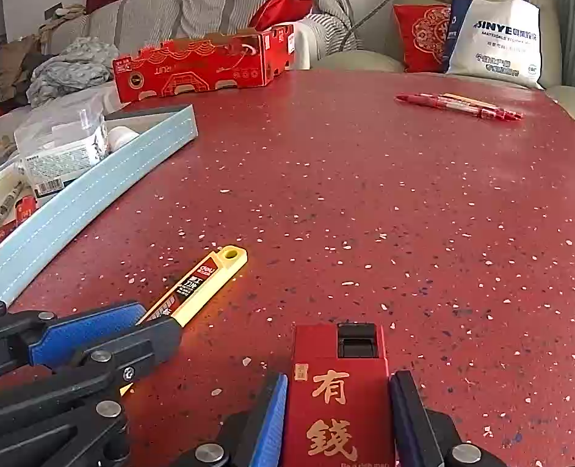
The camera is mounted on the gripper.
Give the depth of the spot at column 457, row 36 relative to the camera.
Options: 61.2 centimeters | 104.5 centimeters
104.5 centimeters
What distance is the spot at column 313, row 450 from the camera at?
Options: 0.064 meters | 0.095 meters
0.095 meters
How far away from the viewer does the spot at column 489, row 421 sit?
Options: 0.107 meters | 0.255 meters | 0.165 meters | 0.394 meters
0.107 meters
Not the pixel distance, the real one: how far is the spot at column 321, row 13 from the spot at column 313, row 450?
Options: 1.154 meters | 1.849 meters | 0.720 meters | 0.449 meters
1.849 meters
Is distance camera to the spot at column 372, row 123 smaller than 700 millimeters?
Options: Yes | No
Yes
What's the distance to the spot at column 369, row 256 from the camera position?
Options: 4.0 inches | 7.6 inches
7.6 inches
